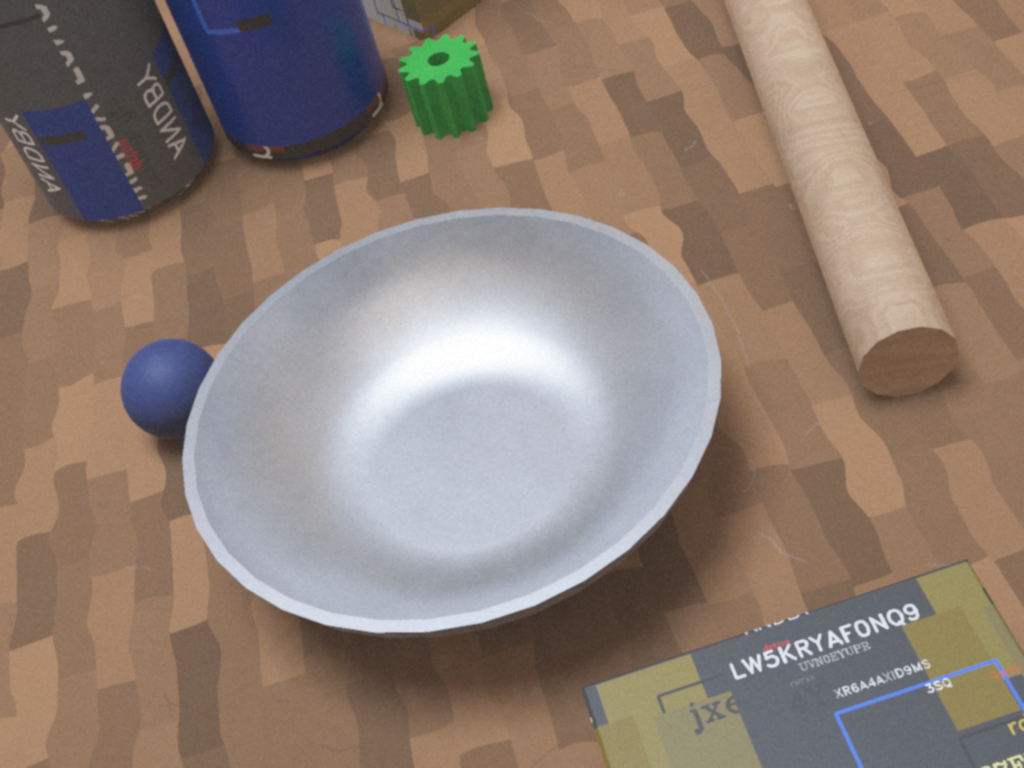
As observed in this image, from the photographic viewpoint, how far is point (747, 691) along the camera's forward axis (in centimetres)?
26.3

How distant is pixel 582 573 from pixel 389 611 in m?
0.05

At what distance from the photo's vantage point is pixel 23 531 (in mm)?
373

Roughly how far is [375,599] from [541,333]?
92 millimetres

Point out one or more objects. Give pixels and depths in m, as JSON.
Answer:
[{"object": "ball", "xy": [164, 385], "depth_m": 0.364}, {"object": "bowl", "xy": [452, 422], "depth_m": 0.362}]

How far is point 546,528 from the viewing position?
1.090ft

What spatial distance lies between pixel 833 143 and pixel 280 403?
6.62 inches

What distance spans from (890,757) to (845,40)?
27.0 centimetres

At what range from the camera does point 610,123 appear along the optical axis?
0.44 meters

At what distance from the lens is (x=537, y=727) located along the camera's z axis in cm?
30.1

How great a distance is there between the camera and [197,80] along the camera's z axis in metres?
0.51

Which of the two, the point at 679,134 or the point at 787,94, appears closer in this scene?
the point at 787,94

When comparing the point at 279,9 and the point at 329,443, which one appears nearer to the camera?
the point at 329,443

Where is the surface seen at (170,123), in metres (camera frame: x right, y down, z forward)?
(-0.112, -0.085, 0.441)

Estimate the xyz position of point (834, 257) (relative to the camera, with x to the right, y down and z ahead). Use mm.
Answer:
(84, -33, 350)

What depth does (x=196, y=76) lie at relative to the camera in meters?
0.51

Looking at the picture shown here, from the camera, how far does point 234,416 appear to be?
35.1cm

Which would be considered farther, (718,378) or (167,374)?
(167,374)
